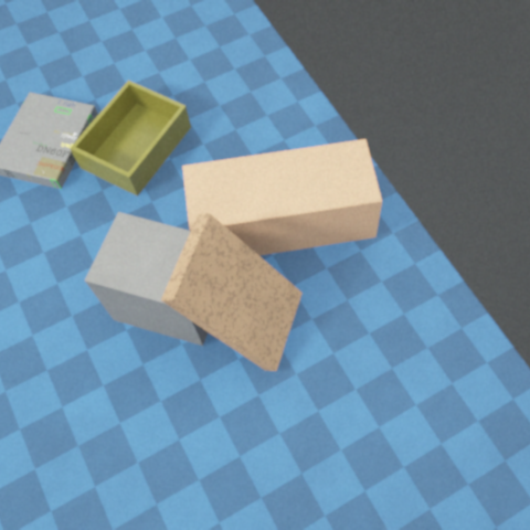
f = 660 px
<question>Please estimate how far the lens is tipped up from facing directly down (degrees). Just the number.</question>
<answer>27</answer>
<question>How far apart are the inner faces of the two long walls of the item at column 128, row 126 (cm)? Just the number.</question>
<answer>6.6</answer>
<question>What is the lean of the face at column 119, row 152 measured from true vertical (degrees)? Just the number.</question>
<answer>90</answer>
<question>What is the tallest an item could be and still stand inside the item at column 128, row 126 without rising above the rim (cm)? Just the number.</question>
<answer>3.2</answer>
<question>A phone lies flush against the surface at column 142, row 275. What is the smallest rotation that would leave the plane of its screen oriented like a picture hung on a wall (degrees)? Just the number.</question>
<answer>90</answer>
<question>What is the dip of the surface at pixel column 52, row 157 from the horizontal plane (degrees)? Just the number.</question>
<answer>0</answer>
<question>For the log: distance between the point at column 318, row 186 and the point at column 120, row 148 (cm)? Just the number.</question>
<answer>23.9</answer>
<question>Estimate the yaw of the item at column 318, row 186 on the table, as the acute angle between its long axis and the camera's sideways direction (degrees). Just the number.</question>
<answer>8</answer>
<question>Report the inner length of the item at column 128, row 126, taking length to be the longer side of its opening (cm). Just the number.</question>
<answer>9.4</answer>
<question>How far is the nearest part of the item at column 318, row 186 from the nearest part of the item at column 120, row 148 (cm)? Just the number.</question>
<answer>5.7</answer>
